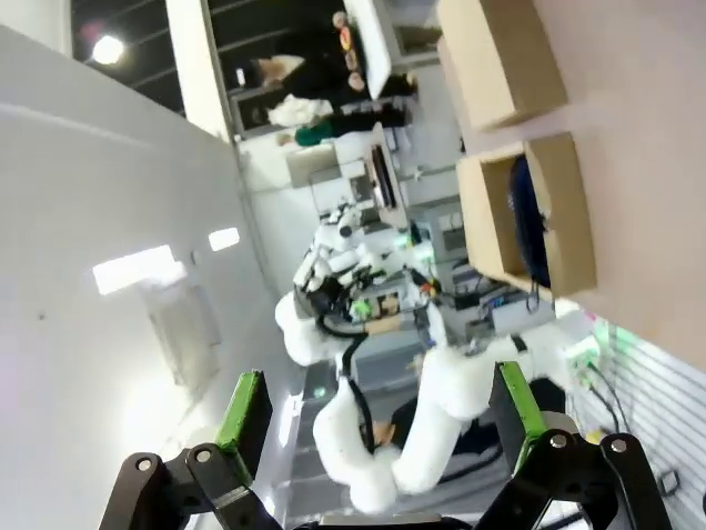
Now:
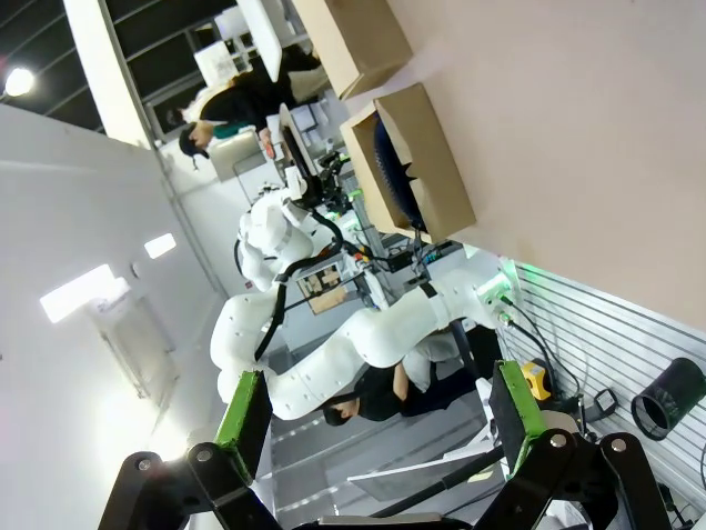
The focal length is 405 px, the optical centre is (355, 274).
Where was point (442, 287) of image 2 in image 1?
[532, 342]
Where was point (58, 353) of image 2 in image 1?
[103, 325]
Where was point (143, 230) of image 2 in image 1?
[210, 220]
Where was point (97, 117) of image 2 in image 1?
[180, 100]
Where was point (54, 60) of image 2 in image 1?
[146, 37]
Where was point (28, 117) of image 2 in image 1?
[115, 86]
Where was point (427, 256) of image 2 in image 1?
[494, 300]
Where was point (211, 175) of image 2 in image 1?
[285, 179]
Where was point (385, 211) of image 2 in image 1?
[496, 255]
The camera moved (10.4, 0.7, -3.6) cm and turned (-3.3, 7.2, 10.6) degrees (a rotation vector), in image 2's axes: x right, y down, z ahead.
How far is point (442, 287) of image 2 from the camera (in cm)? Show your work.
In image 1: (532, 342)
Lens distortion: too large to triangulate
Depth by eye ≈ 92.6 cm
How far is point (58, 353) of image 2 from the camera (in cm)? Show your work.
In image 1: (103, 325)
Lens distortion: too large to triangulate
Depth by eye ≈ 191.8 cm
